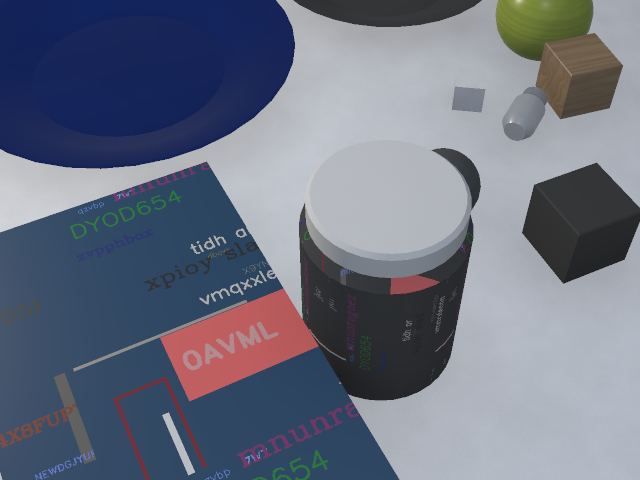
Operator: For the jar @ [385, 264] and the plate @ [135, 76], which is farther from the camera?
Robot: the plate
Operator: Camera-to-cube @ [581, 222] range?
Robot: approximately 45 cm
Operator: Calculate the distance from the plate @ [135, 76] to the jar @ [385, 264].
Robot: approximately 31 cm
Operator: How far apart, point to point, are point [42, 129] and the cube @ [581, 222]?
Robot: approximately 33 cm
